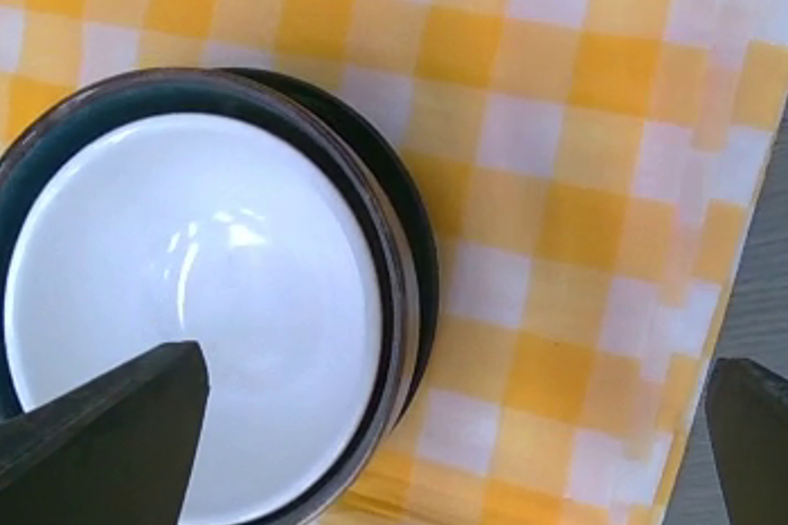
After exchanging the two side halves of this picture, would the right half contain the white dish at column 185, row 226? yes
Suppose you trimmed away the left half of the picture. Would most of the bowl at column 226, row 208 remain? no
